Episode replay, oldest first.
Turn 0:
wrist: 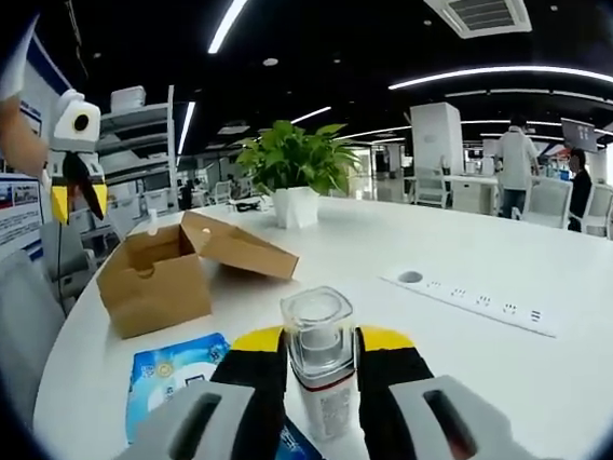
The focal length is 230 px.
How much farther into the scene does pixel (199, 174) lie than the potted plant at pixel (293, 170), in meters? About 4.968 metres.
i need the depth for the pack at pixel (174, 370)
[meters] About 0.140 metres.
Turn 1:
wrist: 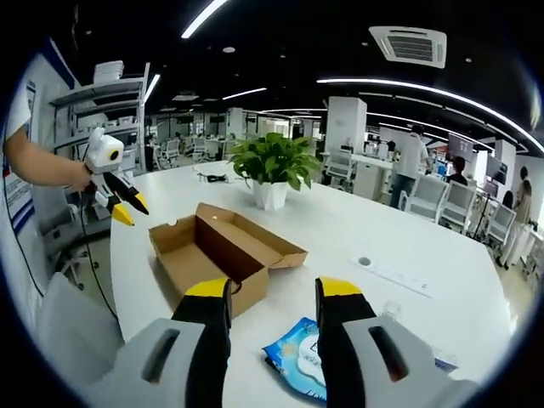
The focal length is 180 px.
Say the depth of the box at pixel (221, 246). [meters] Close to 0.417 metres.
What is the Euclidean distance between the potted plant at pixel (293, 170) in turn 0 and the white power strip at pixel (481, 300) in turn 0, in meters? ~0.560 metres
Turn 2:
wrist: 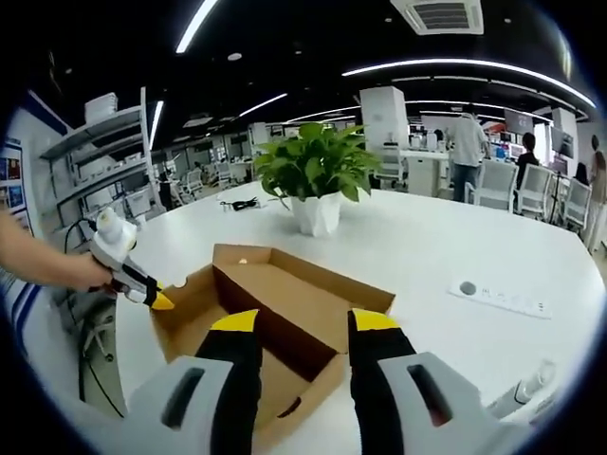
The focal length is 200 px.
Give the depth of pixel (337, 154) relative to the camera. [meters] Estimated at 0.512 metres.
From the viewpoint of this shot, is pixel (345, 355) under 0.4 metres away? yes
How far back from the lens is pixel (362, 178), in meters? I'd estimate 0.574 metres.
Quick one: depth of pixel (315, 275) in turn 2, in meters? Maybe 0.378 metres.
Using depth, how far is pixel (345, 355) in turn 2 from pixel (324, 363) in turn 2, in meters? ~0.040 metres
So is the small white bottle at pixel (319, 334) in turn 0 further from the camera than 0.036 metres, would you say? yes
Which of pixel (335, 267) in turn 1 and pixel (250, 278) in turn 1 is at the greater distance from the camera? Pixel (335, 267) in turn 1, it's more distant.
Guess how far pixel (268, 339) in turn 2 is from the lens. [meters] It's roughly 0.266 metres from the lens.
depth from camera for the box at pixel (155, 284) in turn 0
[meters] Roughly 0.238 metres from the viewpoint.
